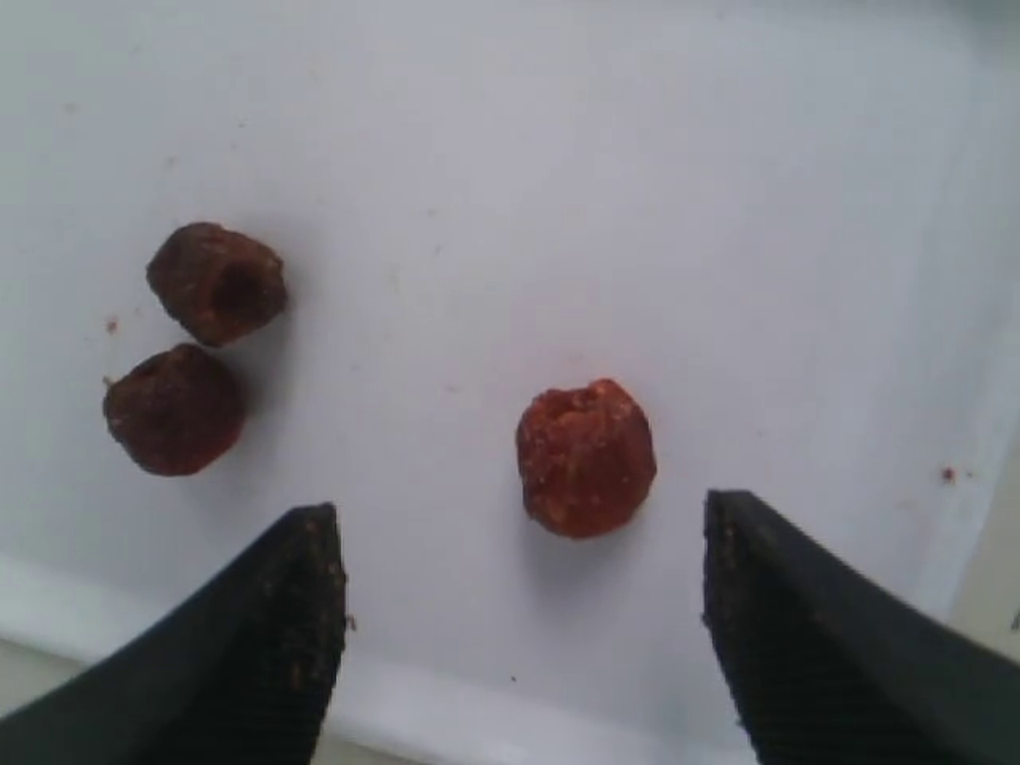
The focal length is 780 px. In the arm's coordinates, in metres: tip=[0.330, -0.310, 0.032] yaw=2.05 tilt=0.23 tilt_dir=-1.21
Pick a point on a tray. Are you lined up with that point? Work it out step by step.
Tray: at (738, 207)
Going straight down, the gripper lands at: (542, 491)
Offset right in the picture ≈ 0.031 m
Offset up in the picture ≈ 0.046 m
Picture right, in the arm's axes = (cos(yaw), sin(yaw)) = (cos(2.05), sin(2.05)) = (-0.461, 0.887)
Picture up, in the arm's axes = (-sin(yaw), cos(yaw)) = (-0.887, -0.461)
Move = offset right * picture right + offset up * picture up = 0.031 * (-0.461, 0.887) + 0.046 * (-0.887, -0.461) = (-0.055, 0.006) m
Target = tip + move = (0.330, -0.310) + (-0.055, 0.006) = (0.275, -0.304) m
Length of the move = sqrt((-0.055)^2 + 0.006^2) = 0.055 m
Lined up (within 0.02 m)? 0.055 >= 0.02, so no
